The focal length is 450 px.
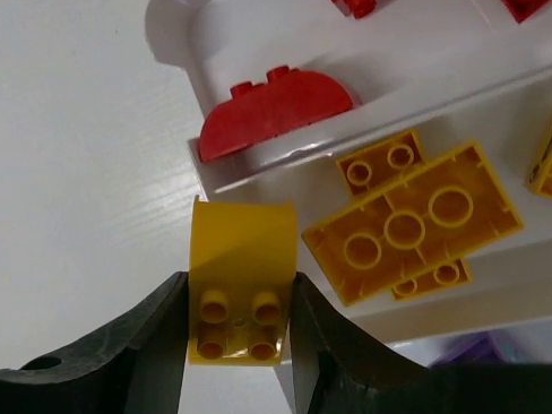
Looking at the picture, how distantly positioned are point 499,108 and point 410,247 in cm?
7.0

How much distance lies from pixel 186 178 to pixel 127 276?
0.234 ft

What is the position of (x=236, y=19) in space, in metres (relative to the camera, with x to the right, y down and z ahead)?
(-0.017, -0.081, 0.195)

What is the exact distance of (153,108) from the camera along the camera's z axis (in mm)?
219

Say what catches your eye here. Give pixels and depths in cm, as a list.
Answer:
- small yellow plastic brick (241,255): 13.5 cm

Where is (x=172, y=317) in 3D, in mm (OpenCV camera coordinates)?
(-27, 28, 111)

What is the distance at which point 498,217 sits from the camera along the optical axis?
0.464 ft

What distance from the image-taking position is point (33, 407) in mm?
45

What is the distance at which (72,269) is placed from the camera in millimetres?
258

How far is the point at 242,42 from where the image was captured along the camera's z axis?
0.196 metres

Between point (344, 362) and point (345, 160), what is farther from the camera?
point (345, 160)

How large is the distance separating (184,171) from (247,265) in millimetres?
100

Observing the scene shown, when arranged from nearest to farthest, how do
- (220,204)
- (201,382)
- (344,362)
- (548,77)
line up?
(344,362)
(220,204)
(548,77)
(201,382)

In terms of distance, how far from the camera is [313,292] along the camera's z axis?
4.78 inches

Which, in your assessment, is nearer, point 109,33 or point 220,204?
point 220,204

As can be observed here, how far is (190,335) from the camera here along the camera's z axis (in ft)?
0.449

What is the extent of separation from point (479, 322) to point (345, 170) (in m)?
0.076

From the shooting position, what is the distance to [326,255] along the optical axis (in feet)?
0.521
